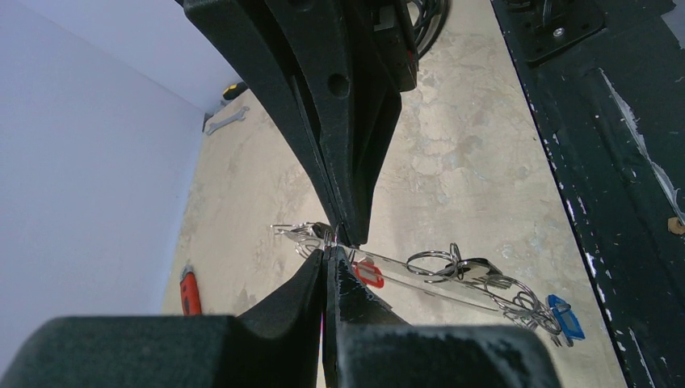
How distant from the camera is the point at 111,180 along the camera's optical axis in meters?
0.716

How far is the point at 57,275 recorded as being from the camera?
1.954 feet

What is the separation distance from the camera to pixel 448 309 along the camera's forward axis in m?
0.317

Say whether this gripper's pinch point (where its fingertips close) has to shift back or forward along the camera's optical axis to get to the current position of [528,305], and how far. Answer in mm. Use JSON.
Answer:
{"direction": "forward", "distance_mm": 128}

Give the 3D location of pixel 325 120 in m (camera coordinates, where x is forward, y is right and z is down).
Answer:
(0.136, -0.009, -0.030)

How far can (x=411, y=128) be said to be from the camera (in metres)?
0.433

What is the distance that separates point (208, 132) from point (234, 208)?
0.318 metres

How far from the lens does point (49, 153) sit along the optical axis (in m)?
0.645

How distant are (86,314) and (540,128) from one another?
757 mm

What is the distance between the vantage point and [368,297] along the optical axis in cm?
10.0

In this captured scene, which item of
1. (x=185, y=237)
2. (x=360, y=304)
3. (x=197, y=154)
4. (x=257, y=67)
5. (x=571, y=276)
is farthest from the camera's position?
(x=197, y=154)

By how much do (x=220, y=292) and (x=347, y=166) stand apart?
1.616 ft

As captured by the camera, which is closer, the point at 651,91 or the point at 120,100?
the point at 651,91

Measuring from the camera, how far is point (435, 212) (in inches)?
14.33

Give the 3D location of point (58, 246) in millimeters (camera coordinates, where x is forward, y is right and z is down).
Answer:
(610, -514, 89)

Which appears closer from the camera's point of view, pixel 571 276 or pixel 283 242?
pixel 571 276

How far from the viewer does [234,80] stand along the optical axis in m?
0.869

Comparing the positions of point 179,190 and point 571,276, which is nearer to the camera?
point 571,276

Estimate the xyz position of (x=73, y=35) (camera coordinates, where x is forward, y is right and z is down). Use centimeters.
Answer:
(74.6, -59.7, -35.0)

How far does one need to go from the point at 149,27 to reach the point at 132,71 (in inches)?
5.64

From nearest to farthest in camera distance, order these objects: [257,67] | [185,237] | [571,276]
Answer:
[257,67]
[571,276]
[185,237]

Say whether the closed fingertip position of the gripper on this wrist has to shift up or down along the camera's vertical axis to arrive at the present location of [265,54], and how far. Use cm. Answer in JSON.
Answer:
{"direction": "up", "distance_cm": 7.4}

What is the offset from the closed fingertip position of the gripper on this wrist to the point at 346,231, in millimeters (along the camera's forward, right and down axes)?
(18, 7, -8)

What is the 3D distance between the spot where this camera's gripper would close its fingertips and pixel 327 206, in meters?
0.023

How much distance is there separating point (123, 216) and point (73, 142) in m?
0.171

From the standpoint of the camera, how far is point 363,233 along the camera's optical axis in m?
0.167
